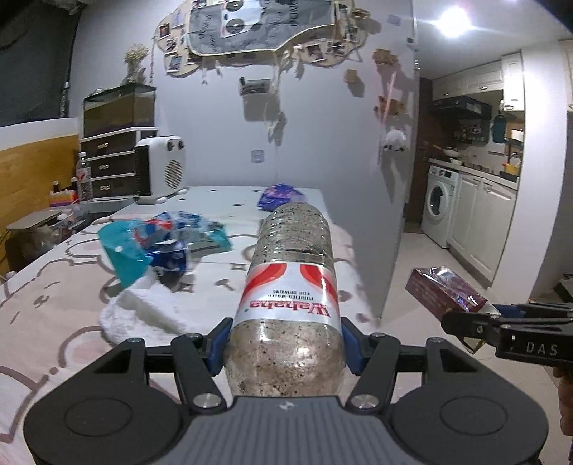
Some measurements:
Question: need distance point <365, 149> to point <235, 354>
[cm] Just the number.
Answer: 111.8

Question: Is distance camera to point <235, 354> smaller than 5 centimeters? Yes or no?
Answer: No

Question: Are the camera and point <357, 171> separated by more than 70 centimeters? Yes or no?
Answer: Yes

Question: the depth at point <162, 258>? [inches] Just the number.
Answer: 14.2

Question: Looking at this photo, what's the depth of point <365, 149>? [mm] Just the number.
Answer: 1031

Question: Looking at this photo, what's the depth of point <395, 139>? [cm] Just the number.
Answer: 94.5

